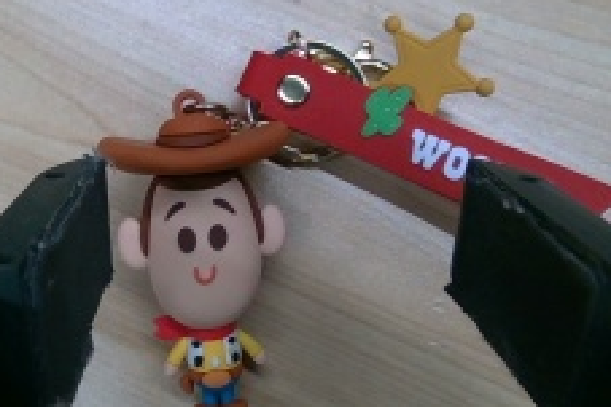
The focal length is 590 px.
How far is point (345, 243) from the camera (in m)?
0.14
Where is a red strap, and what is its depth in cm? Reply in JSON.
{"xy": [423, 152], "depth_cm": 13.6}
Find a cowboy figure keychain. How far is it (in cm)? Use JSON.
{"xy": [203, 238], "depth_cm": 11.8}
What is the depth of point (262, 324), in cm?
13.8
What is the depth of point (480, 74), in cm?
15.3
